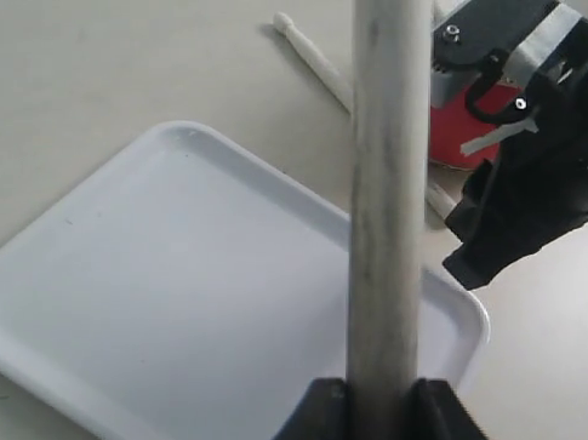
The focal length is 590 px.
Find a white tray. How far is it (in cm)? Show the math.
Pixel: (170, 303)
Edge pixels: (91, 430), (267, 166)
Size in pixels = sqrt((267 - 91)**2 + (430 - 166)**2) = 317 px
Actual size ~ 19.4 cm
Depth = focal length * actual size / size in pixels = 590 * 19.4 / 317 = 36.1 cm
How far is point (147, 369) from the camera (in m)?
0.325
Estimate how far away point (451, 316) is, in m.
0.392
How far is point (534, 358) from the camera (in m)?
0.393
